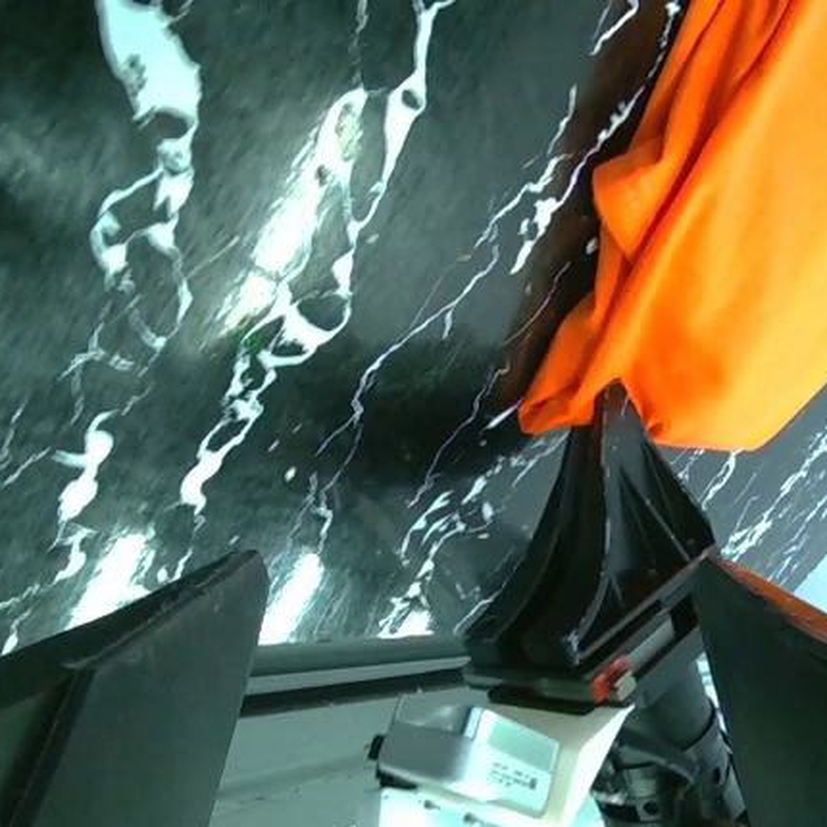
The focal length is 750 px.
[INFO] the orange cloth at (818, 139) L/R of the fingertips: right
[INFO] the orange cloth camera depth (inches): 10.0
